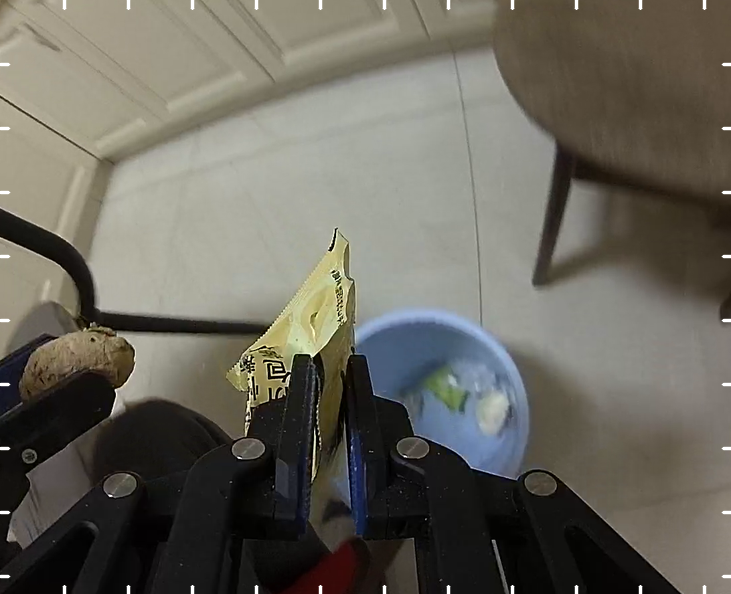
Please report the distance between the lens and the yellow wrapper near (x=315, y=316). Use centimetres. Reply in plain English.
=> About 12.7 centimeters from the camera.
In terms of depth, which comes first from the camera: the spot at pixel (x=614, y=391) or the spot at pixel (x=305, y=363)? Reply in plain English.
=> The spot at pixel (x=305, y=363) sits closer.
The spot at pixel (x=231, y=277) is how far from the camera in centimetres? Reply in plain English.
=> 94.9 centimeters, roughly.
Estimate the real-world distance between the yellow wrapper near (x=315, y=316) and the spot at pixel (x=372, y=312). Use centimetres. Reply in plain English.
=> roughly 67.9 centimeters
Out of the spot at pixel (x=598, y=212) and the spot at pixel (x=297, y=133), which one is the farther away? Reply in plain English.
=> It's the spot at pixel (x=297, y=133).
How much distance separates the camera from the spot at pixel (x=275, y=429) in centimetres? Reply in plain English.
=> Roughly 9.3 centimeters from the viewpoint.
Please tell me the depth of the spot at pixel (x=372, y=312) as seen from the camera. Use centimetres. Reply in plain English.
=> The depth is 80.5 centimeters.
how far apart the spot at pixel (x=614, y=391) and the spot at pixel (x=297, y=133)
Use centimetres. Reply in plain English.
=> roughly 92.4 centimeters
